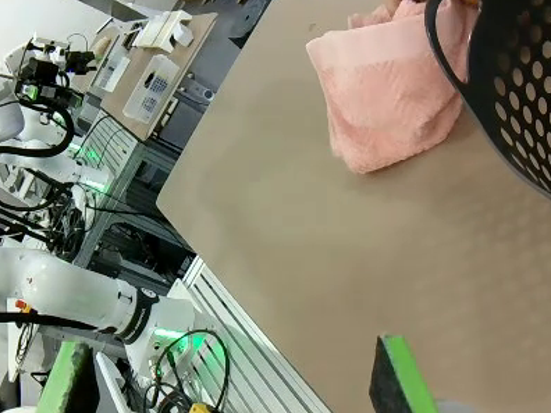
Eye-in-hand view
Input: Range to the spot at 220,109? [meters]
Output: ~1.120 m
Input: Give the 3D distance separating the spot at 123,250 and the spot at 220,109. [meters]
Output: ~1.601 m
Input: Depth reading at the spot at 547,32? [meters]
Output: ~0.356 m
Input: how far is the spot at 395,178 from the spot at 29,7 in real life
[meters]
Output: ~4.085 m
Input: Which one is more in the foreground, the spot at 123,250 or the spot at 103,100?
Output: the spot at 103,100
Input: Which is closest to the camera between the spot at 29,7 and the spot at 395,178?
Output: the spot at 395,178
